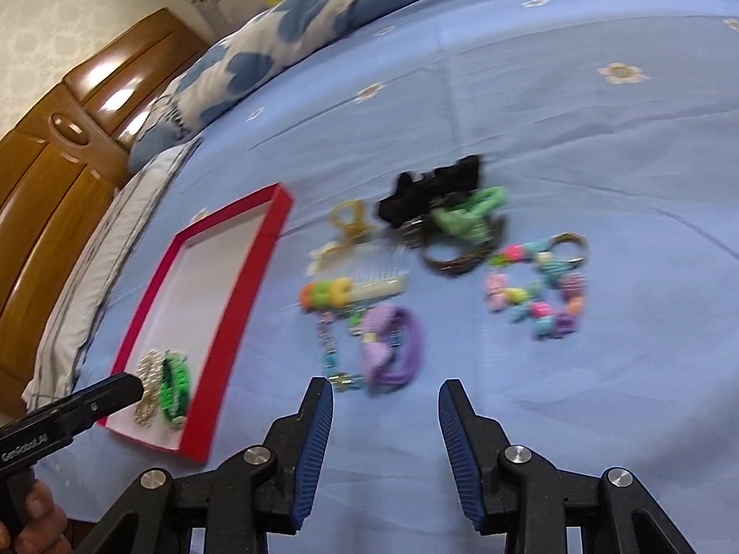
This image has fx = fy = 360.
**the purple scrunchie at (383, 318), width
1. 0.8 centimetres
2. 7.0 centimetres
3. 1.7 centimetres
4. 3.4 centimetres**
4. 3.4 centimetres

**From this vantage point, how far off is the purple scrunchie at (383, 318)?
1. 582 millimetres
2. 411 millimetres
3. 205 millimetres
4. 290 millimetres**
3. 205 millimetres

